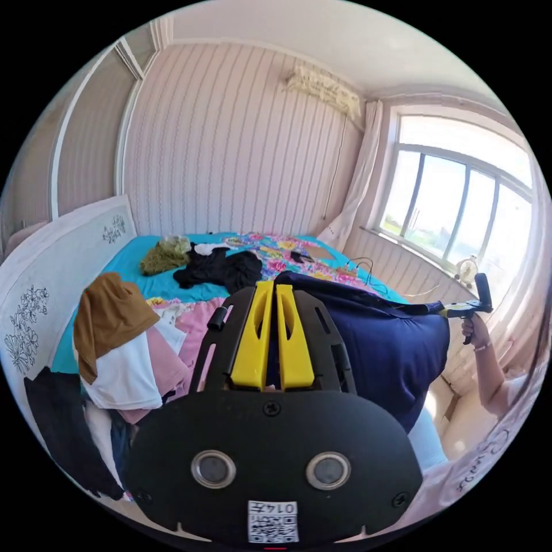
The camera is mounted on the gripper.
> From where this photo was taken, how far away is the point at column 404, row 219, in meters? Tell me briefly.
From the viewpoint of this photo, the point at column 404, row 219 is 1.363m away.
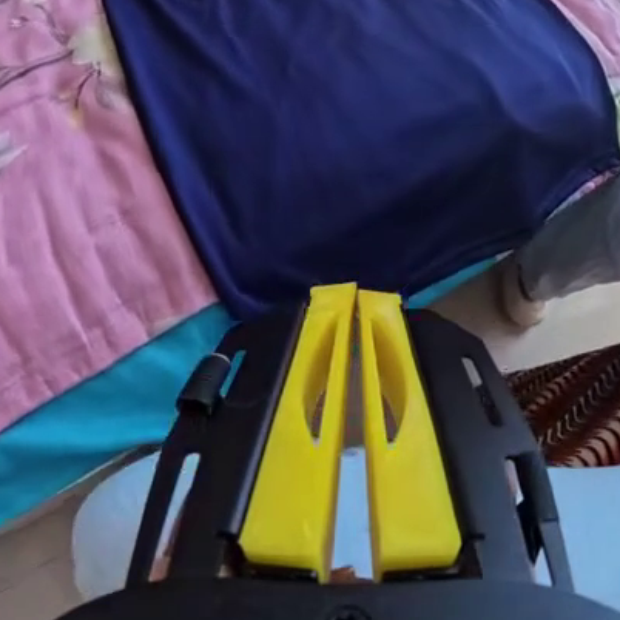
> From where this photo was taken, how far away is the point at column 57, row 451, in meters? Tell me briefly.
From the viewpoint of this photo, the point at column 57, row 451 is 0.221m away.
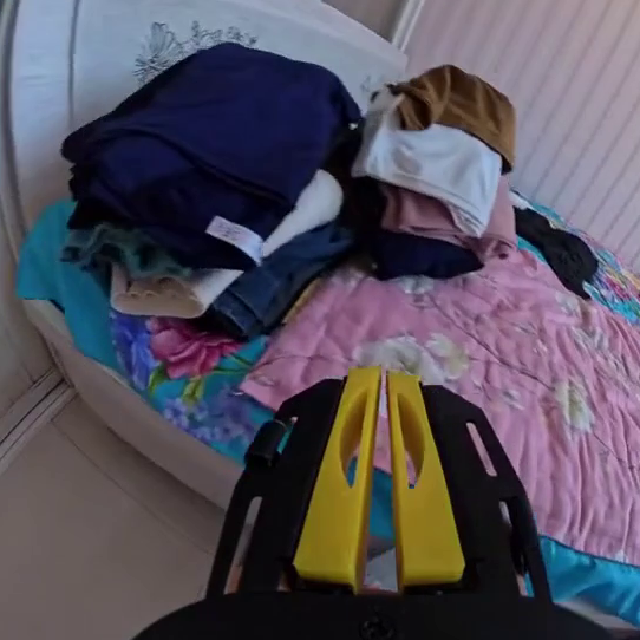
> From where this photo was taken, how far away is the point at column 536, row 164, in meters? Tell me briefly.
From the viewpoint of this photo, the point at column 536, row 164 is 1.340m away.
